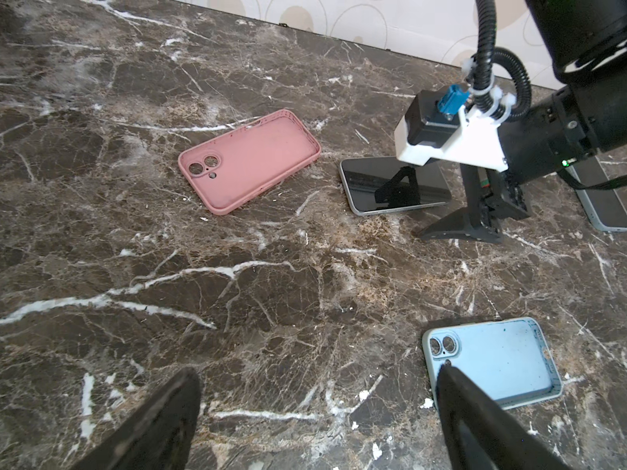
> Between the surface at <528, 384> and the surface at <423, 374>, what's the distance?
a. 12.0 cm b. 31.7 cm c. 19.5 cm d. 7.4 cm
a. 12.0 cm
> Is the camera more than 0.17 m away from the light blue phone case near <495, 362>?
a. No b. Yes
b. Yes
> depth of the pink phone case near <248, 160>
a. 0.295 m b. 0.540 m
a. 0.295 m
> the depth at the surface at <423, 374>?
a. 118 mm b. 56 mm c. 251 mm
c. 251 mm
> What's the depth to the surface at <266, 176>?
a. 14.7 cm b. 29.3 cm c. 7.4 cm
b. 29.3 cm
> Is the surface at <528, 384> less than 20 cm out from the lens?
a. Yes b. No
b. No
